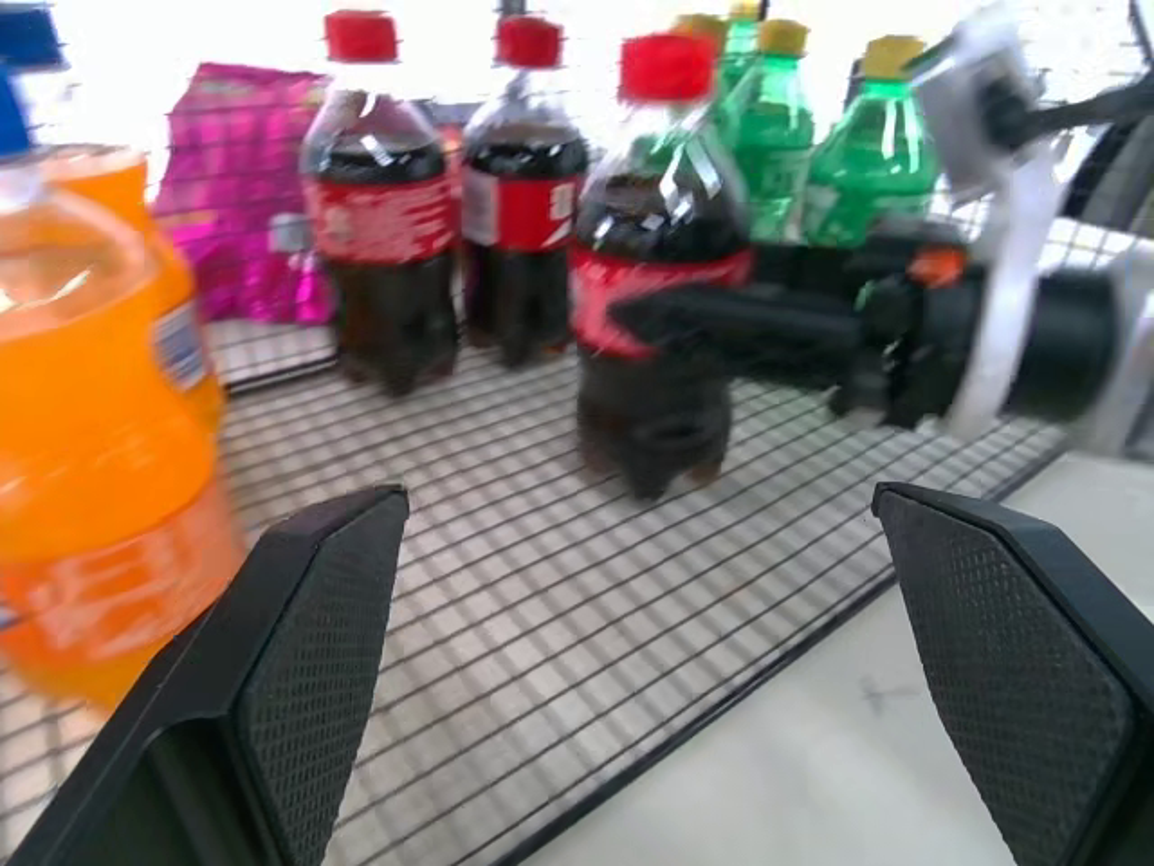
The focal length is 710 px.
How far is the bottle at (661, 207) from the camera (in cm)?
24.1
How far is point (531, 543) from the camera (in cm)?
26.1
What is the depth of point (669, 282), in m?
0.226
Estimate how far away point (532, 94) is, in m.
0.313
